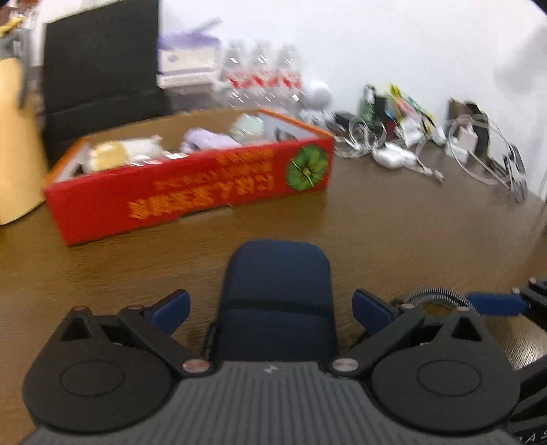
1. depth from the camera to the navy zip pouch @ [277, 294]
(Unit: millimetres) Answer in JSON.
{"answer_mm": 145}
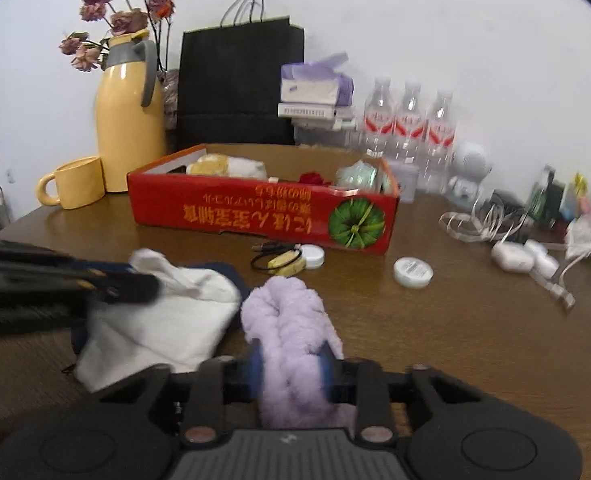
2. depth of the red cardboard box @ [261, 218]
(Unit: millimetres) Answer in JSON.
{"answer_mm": 320}
